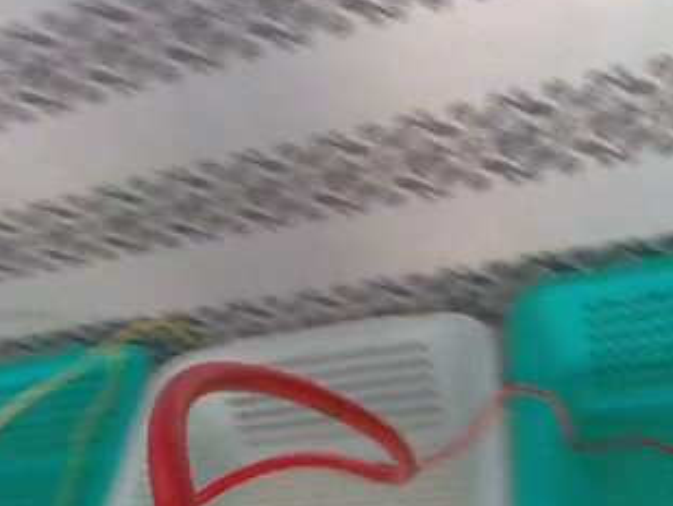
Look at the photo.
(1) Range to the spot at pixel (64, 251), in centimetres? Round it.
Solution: 70 cm.
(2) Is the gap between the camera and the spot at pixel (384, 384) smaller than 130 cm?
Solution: Yes.
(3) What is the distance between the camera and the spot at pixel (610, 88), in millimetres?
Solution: 562 mm.
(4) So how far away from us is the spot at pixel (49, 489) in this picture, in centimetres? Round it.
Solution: 74 cm.
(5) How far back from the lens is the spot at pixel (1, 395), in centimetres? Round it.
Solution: 75 cm.
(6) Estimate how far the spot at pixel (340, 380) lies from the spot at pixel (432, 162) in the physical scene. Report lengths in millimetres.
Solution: 175 mm.
